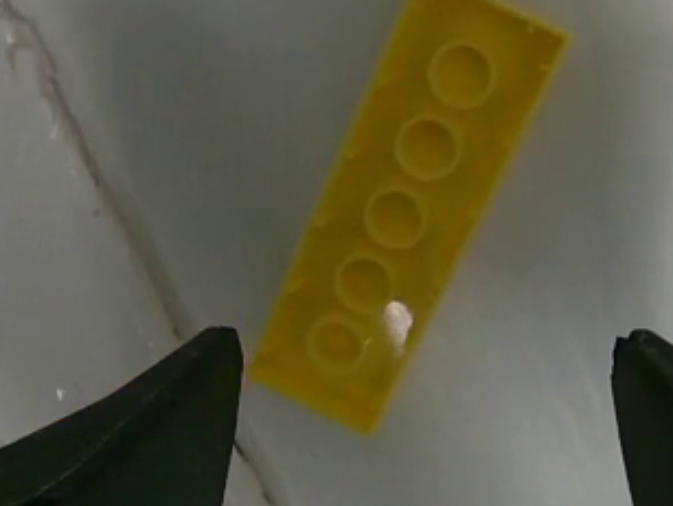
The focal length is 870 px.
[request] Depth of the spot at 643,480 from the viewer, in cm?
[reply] 12.5
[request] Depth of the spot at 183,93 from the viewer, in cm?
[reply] 18.9
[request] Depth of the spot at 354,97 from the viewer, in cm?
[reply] 17.9
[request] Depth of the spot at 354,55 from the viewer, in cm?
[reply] 17.7
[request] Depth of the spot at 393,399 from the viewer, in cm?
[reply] 19.8
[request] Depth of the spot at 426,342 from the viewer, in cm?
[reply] 19.2
